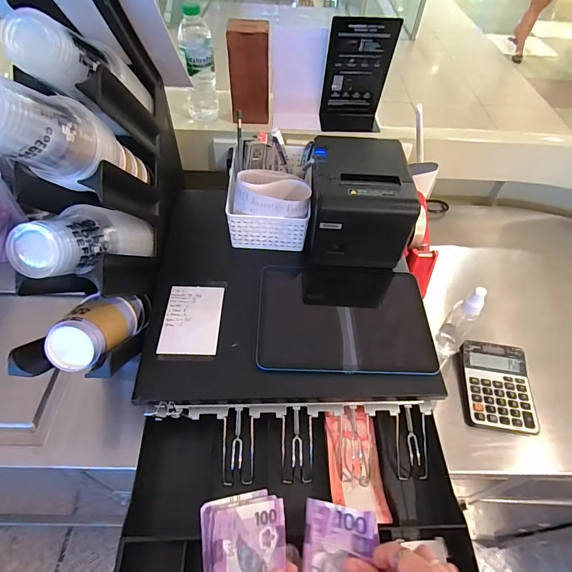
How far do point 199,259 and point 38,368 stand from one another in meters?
0.413

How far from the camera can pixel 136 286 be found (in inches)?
23.18

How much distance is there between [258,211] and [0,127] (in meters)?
0.324

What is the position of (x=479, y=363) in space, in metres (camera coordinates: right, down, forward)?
(0.330, 0.132, 0.644)

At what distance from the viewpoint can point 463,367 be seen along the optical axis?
2.057ft

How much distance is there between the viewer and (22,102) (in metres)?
0.330

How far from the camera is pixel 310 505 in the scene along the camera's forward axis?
1.259ft

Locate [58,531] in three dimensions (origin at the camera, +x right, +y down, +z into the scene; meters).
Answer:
(-0.707, 0.762, 1.174)

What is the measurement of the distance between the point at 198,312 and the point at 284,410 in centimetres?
18.7

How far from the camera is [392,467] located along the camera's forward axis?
0.500 metres

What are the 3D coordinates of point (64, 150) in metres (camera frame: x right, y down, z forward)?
(-0.232, -0.142, 0.396)

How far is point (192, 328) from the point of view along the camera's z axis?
0.540 meters

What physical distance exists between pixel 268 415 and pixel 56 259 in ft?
1.037

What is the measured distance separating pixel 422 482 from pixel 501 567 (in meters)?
1.020

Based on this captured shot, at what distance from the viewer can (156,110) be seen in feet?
1.989

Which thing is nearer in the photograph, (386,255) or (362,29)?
(386,255)

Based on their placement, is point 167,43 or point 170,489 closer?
point 170,489

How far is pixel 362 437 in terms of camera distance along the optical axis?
510 millimetres

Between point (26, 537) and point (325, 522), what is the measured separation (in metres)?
1.264

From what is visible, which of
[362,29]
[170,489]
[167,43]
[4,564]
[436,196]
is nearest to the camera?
[170,489]

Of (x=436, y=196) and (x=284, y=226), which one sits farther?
(x=436, y=196)

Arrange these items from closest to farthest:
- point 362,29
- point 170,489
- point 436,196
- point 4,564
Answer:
point 170,489, point 362,29, point 436,196, point 4,564

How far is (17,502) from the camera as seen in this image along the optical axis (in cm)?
125.2
